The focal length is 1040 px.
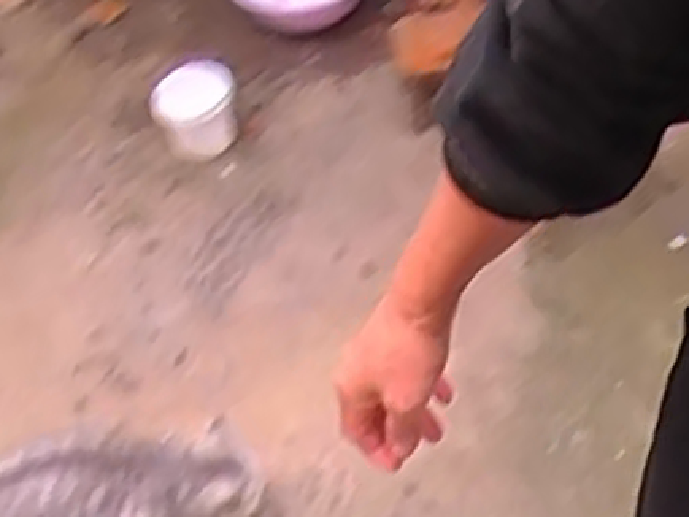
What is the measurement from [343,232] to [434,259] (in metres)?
1.101

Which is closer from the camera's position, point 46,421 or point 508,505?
point 508,505

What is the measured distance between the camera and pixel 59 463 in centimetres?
124.5

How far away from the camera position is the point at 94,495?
1252mm

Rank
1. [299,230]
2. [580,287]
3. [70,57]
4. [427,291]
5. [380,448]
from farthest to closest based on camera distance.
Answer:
[70,57]
[299,230]
[580,287]
[380,448]
[427,291]

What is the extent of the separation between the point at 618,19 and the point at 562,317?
45.98 inches

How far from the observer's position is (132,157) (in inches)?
71.13

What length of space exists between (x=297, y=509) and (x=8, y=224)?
70.4cm

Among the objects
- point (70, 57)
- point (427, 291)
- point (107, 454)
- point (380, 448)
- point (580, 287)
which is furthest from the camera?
point (70, 57)

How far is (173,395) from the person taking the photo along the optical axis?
59.67 inches

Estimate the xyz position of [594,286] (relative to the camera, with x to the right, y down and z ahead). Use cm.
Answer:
(36.7, 4.1, 152.1)

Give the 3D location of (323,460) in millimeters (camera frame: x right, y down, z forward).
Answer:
(-29, 279, 1446)

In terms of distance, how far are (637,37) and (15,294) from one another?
55.36 inches

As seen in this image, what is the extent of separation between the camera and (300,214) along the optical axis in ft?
5.613

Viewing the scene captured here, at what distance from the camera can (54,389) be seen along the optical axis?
153.8 cm

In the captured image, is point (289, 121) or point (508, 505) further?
point (289, 121)

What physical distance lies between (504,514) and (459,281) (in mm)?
868

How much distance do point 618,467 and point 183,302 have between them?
2.299 feet

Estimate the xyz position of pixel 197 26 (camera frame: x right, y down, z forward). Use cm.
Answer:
(-27.6, -43.9, 196.1)

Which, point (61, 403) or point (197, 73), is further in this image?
point (197, 73)

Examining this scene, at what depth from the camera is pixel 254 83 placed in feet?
6.100

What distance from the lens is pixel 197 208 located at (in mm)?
1744

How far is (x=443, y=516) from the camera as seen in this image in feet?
4.581
